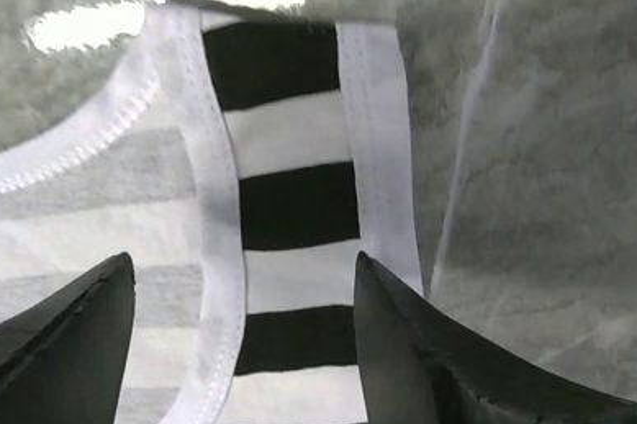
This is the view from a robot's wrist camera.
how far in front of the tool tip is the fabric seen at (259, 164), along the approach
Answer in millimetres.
Approx. 24mm.

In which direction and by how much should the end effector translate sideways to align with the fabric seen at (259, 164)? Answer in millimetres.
For the fabric seen at (259, 164): 4mm to the right.

